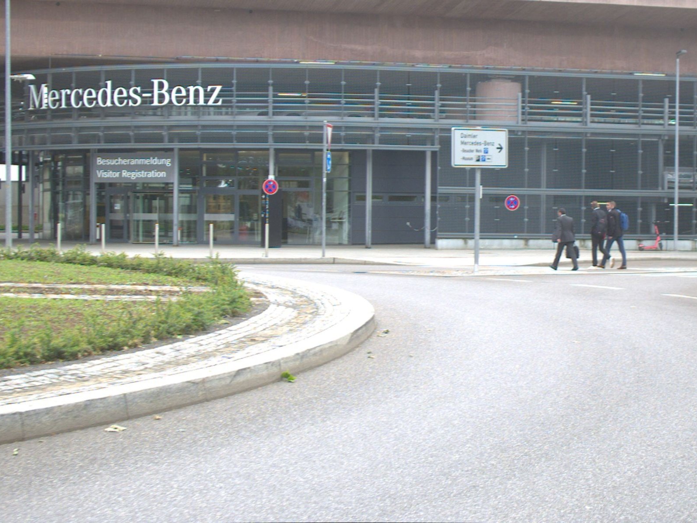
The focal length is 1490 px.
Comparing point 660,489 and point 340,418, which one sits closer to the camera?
point 660,489

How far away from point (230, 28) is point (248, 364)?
52147 millimetres

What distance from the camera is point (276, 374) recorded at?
1183 cm

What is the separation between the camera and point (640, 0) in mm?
62576

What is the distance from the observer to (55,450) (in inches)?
351

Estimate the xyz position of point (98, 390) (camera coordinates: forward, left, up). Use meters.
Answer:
(10.89, 1.83, -0.93)

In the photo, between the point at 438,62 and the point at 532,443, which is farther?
the point at 438,62

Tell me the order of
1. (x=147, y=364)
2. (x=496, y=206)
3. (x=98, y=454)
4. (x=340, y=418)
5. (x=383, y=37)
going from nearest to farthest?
(x=98, y=454) → (x=340, y=418) → (x=147, y=364) → (x=496, y=206) → (x=383, y=37)

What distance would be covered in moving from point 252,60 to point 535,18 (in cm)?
1276

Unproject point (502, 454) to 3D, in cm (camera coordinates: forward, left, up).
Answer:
(927, -96, -119)

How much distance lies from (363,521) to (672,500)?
1.87 metres

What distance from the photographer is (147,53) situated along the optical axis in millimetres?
62428

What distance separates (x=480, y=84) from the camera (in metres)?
71.0

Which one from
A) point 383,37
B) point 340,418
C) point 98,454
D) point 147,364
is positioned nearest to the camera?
point 98,454

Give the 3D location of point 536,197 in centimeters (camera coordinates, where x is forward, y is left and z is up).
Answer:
(6491, -816, 278)

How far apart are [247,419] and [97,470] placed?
2.15m

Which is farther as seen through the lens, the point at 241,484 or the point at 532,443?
the point at 532,443

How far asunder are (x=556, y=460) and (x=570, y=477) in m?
0.47

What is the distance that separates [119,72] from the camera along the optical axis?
67258 millimetres

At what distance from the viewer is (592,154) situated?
61024 millimetres

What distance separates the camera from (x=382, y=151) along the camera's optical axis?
60139 millimetres

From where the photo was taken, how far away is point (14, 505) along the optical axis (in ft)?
24.4

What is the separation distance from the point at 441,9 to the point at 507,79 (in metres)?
4.76
